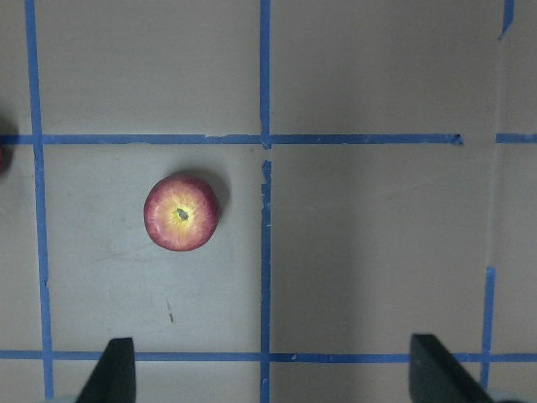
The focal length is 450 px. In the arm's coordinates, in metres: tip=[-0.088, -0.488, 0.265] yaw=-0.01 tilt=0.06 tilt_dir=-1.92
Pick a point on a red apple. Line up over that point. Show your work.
Red apple: pixel (180, 211)
Spot straight below the gripper: (252, 199)
Offset right in the image ≈ -0.062 m
Offset up in the image ≈ -0.001 m
Image right, in the arm's axes = (cos(yaw), sin(yaw)) = (cos(-0.01), sin(-0.01)) = (1.000, -0.010)
Image up, in the arm's axes = (-sin(yaw), cos(yaw)) = (0.010, 1.000)
Move = offset right × image right + offset up × image up = -0.062 × (1.000, -0.010) + (-0.001) × (0.010, 1.000) = (-0.062, 0.000) m
Goal = tip + move = (-0.088, -0.488) + (-0.062, 0.000) = (-0.150, -0.488) m
Distance to move = √((-0.062)² + 0.000²) = 0.062 m
Lined up to begin with (within 0.02 m)? 0.062 ≥ 0.02, so no
